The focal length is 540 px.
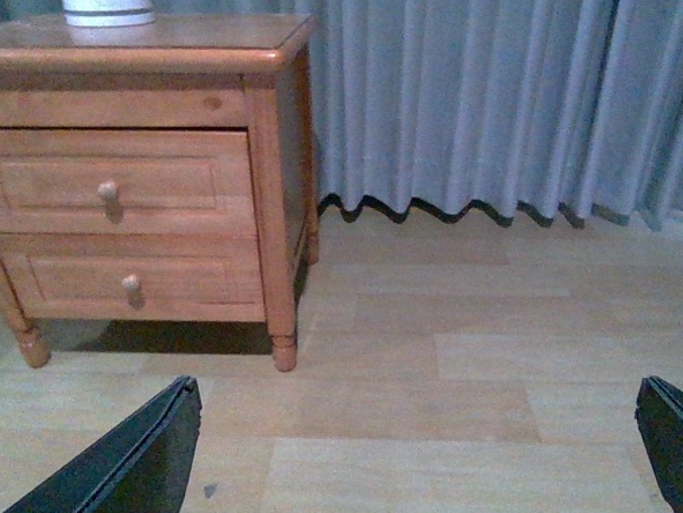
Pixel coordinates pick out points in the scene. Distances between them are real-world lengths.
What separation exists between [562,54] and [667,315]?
1.821 feet

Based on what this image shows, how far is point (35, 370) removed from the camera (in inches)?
35.45

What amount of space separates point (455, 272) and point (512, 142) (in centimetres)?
30.4

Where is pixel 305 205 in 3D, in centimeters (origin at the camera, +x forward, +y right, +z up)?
(102.8, -6.6, 9.5)

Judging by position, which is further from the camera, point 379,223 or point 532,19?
point 379,223

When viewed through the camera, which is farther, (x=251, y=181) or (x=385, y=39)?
(x=385, y=39)

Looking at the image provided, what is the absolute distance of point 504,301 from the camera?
1.065m

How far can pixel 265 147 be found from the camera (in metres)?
0.689

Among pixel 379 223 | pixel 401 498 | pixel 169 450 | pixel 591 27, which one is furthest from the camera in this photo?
pixel 379 223

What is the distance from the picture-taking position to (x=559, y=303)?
41.62 inches

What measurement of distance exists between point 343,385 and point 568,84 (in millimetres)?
735

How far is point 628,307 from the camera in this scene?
104.4cm

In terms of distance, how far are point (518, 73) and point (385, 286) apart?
51.0 cm

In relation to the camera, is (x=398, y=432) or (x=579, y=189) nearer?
(x=398, y=432)

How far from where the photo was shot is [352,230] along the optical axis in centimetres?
133.0

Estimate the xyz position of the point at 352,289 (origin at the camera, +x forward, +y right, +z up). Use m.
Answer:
(1.115, 0.025, -0.069)

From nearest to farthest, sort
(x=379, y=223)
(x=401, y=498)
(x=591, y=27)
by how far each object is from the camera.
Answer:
(x=401, y=498), (x=591, y=27), (x=379, y=223)

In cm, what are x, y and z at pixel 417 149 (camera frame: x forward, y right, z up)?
(117.8, 16.8, 23.4)

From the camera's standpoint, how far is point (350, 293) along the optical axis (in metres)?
1.100

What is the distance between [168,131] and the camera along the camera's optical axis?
2.259 feet

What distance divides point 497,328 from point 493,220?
43.5 cm

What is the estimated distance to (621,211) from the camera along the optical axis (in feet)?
4.008

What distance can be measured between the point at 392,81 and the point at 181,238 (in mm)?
568
